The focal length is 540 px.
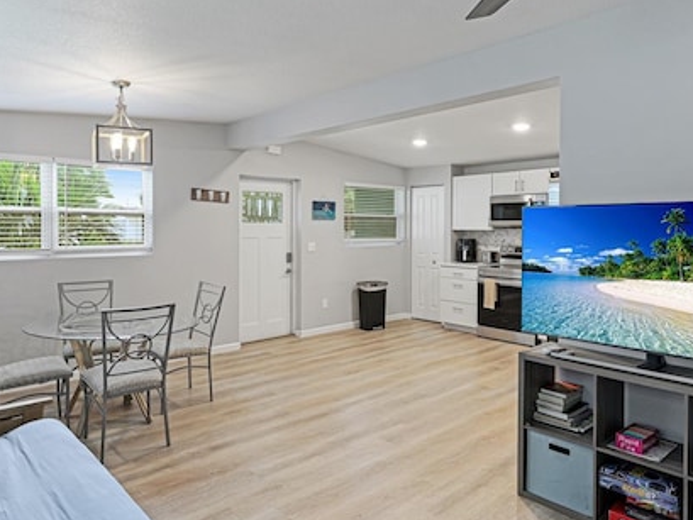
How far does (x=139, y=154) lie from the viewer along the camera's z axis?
11.2 ft

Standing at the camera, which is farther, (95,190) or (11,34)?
(95,190)

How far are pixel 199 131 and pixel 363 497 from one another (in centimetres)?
396

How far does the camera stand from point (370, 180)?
732 centimetres

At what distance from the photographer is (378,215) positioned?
24.9ft

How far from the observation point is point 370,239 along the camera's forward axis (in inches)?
294

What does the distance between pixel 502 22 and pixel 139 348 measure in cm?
305

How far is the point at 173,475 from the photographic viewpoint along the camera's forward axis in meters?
3.03

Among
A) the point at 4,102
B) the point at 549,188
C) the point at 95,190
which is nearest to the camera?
the point at 4,102

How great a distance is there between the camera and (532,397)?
9.45 feet

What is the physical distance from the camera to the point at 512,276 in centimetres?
641

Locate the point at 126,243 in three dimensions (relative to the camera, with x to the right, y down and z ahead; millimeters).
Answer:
(-2135, -167, 5082)

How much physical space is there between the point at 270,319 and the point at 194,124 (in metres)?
2.44

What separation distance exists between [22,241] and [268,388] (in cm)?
247

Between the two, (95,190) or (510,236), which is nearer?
(95,190)

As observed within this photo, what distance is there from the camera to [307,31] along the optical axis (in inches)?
110

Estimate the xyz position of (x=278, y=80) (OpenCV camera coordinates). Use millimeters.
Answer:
(-488, -1284, 3752)

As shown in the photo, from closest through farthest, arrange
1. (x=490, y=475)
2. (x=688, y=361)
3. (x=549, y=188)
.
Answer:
1. (x=688, y=361)
2. (x=490, y=475)
3. (x=549, y=188)

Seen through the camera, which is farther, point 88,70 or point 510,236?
point 510,236

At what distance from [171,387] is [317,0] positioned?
3431mm

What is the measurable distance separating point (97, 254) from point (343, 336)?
306 cm

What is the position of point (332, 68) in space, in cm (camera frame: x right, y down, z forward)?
(-9, -127, 350)

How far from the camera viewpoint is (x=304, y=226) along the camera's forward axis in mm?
6550
